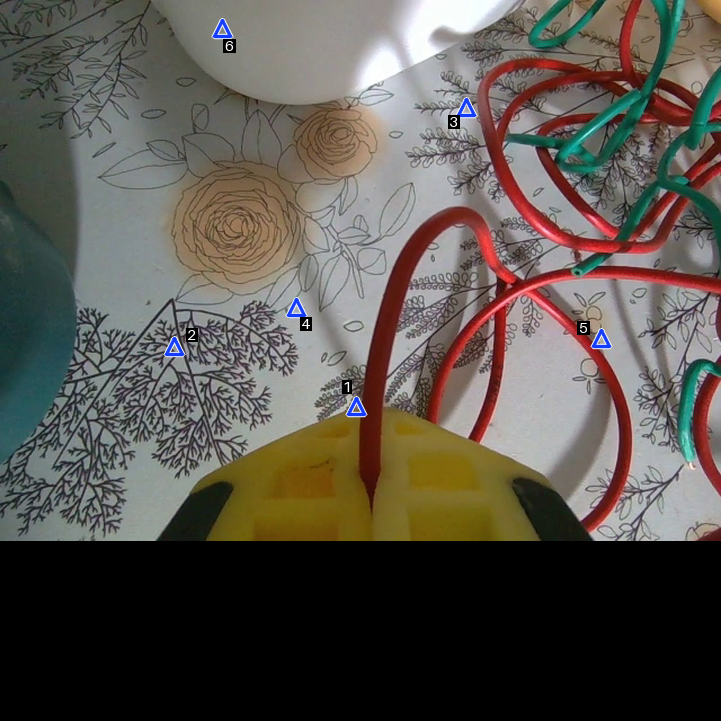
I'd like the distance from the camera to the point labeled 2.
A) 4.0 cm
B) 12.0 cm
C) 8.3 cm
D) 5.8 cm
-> B
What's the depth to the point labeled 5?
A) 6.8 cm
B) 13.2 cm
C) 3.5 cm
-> B
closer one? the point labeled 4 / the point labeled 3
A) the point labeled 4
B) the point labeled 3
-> A
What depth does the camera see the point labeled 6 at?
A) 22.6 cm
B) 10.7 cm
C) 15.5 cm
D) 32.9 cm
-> B
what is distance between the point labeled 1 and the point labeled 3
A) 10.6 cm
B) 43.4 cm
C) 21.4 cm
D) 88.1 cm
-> A
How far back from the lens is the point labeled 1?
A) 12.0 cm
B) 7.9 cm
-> A
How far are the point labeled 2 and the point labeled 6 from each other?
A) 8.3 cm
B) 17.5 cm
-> A
